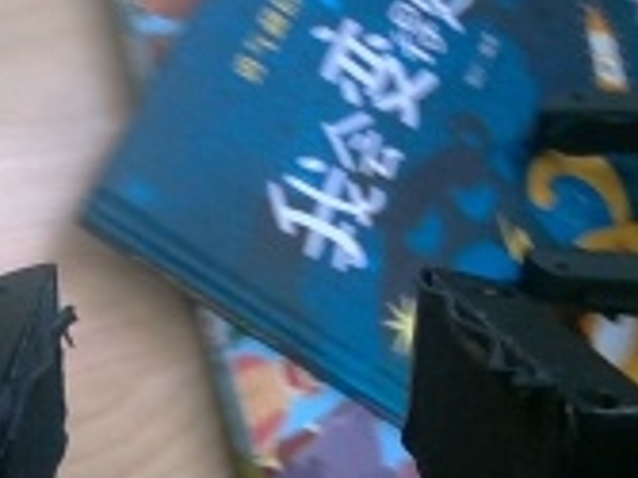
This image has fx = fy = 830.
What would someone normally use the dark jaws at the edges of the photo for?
They are used for gripping and picking things up.
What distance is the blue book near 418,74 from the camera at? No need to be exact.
28cm
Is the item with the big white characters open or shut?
It is shut, with its cover showing.
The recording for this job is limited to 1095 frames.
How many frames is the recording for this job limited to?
1095 frames
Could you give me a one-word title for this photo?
Books
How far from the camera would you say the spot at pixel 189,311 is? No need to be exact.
25cm
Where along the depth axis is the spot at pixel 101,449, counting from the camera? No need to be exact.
22cm
